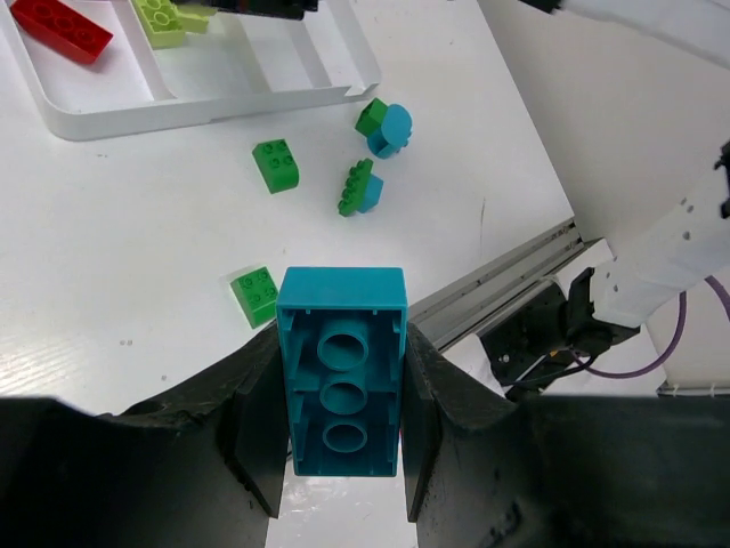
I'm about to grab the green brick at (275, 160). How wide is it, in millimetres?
34 mm.
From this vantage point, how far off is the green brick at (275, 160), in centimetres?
44.6 cm.
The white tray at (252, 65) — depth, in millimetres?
477 mm.
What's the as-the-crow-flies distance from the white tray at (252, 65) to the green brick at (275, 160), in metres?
0.118 m.
